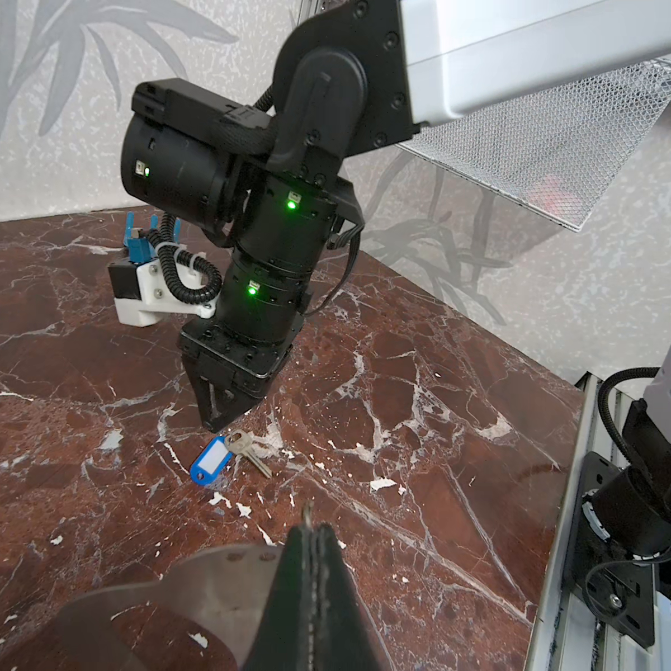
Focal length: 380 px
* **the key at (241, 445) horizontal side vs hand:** left
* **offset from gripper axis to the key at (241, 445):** left: 6 centimetres / down: 16 centimetres
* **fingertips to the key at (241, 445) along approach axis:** 20 centimetres
